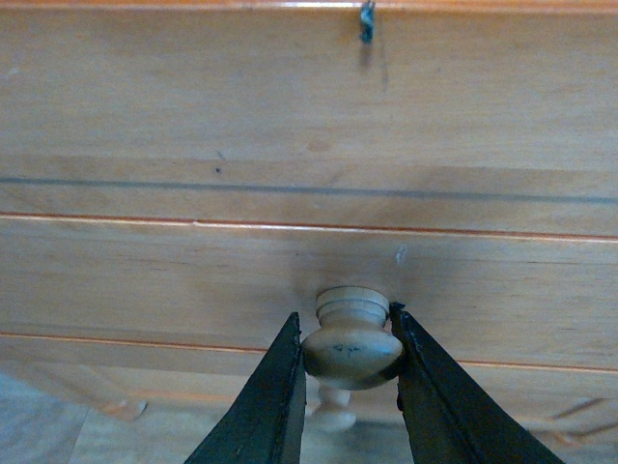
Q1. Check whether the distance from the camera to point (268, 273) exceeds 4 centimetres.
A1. Yes.

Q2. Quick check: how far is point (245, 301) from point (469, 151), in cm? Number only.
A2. 6.6

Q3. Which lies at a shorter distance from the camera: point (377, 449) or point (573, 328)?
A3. point (573, 328)

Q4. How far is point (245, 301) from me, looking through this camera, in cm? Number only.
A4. 10.2

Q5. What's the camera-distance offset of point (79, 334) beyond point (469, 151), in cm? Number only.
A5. 8.2

